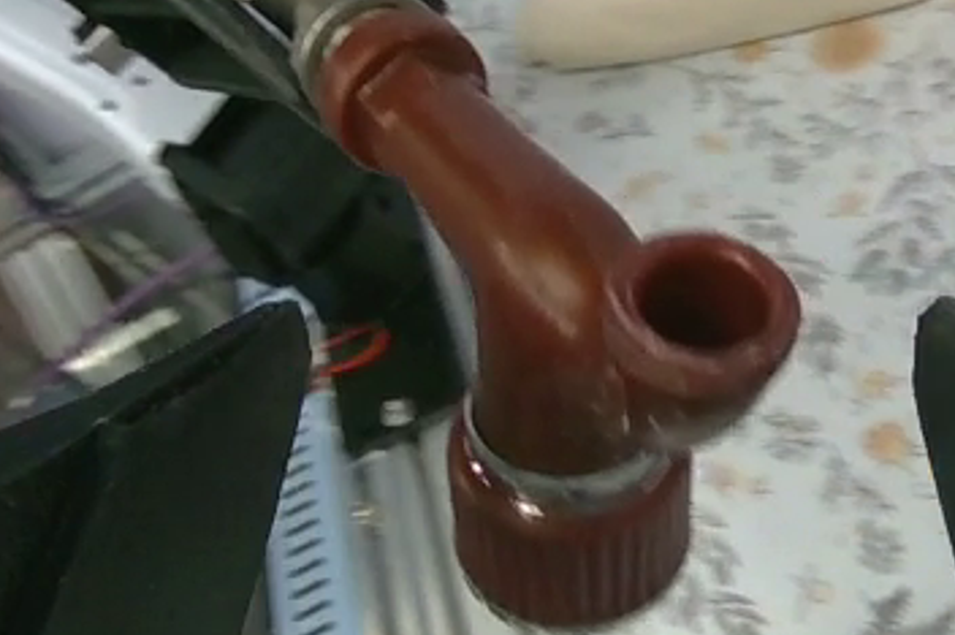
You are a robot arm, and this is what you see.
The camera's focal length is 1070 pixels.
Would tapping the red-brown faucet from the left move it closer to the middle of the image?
no
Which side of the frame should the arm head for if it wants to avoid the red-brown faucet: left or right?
left
